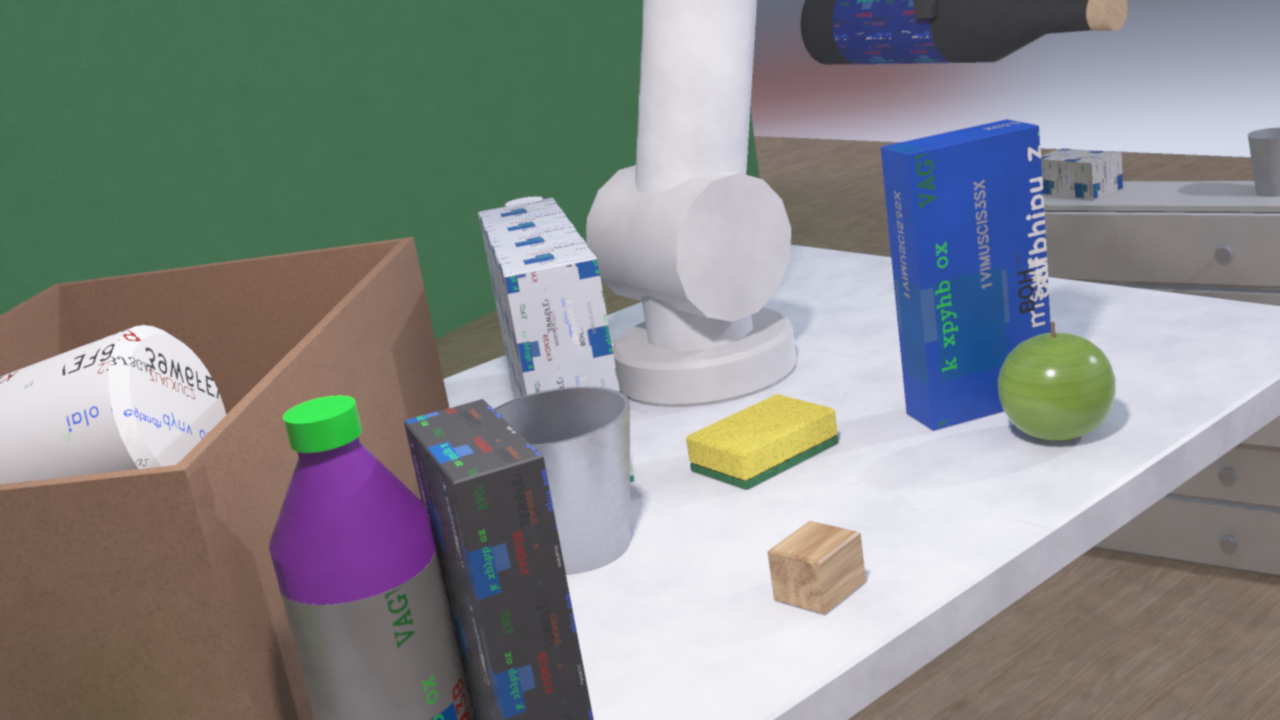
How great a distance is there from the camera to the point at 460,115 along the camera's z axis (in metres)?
4.443

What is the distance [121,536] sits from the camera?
1.857ft

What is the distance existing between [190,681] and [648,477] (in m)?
0.373

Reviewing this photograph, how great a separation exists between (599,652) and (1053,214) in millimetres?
1809

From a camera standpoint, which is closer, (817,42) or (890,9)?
(890,9)

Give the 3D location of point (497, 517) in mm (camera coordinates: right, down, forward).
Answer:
(-56, 62, 531)

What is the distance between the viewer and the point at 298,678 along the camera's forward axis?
2.101ft

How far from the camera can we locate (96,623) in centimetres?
58.2

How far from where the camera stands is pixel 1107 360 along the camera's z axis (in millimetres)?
834

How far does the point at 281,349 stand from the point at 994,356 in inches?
19.09

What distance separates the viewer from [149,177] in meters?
3.541

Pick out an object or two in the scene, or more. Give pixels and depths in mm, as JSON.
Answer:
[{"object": "bottle", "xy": [362, 580], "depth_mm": 553}]

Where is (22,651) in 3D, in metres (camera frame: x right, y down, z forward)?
(-0.269, 0.127, 0.590)

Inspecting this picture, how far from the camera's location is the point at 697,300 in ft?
3.198

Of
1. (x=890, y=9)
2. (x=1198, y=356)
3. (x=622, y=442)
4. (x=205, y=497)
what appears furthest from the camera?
(x=890, y=9)

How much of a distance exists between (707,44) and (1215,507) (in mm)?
1715

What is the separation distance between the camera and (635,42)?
5169 millimetres

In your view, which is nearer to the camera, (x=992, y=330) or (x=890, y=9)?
(x=992, y=330)
